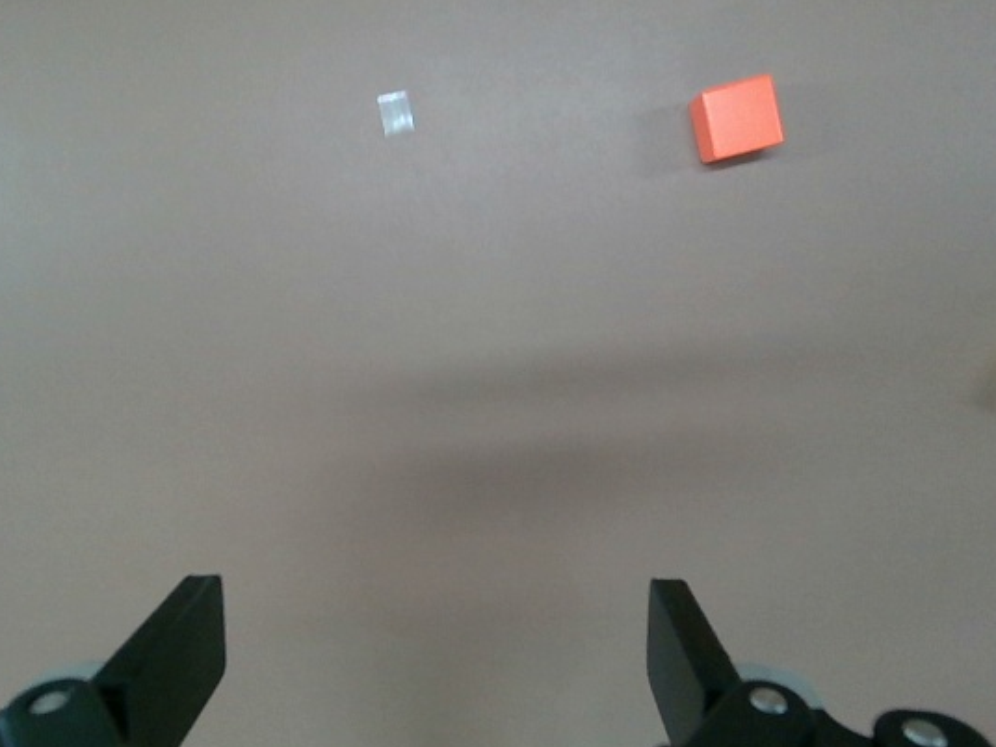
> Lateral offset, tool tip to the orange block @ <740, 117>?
19.1 centimeters right
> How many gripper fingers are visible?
Two
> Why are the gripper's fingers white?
They aren't; they're black.
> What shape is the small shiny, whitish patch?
Roughly rectangular
